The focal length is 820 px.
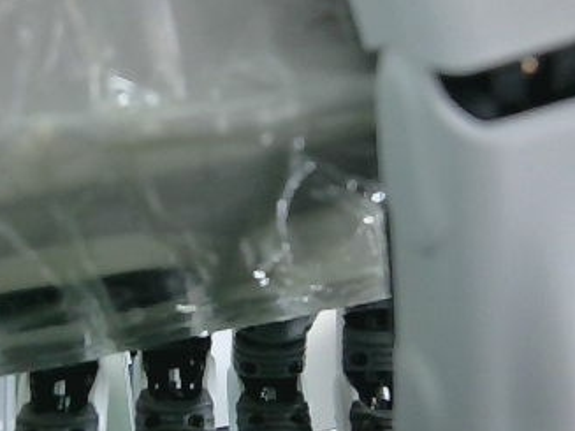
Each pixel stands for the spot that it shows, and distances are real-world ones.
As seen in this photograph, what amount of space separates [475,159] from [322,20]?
0.04 meters

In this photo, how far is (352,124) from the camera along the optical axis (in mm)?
137

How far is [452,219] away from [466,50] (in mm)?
22

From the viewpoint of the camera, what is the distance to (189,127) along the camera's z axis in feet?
0.42

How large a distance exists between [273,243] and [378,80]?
6.1 centimetres

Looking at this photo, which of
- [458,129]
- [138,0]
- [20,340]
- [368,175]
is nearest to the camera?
[458,129]

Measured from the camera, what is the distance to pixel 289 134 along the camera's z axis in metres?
0.13

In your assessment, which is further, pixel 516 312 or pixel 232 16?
pixel 232 16

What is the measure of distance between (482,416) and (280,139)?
2.05 inches

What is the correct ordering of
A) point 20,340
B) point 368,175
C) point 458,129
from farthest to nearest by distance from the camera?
point 20,340, point 368,175, point 458,129

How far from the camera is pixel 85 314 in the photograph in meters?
0.18

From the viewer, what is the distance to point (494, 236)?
0.11 meters

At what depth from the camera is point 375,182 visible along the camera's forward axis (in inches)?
6.37

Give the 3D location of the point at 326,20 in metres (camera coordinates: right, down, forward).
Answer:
(0.006, -0.033, 0.138)

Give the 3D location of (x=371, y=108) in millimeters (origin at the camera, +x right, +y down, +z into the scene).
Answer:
(13, -17, 135)

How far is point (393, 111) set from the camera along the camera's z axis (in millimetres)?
118

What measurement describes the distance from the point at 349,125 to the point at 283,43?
1.7 centimetres

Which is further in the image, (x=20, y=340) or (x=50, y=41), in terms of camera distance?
(x=20, y=340)

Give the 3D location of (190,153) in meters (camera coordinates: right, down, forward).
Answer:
(-0.016, -0.010, 0.131)

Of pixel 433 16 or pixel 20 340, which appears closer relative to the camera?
pixel 433 16

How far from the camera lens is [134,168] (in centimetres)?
13.0

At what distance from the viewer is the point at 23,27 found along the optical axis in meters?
0.13

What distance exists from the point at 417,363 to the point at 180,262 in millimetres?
65
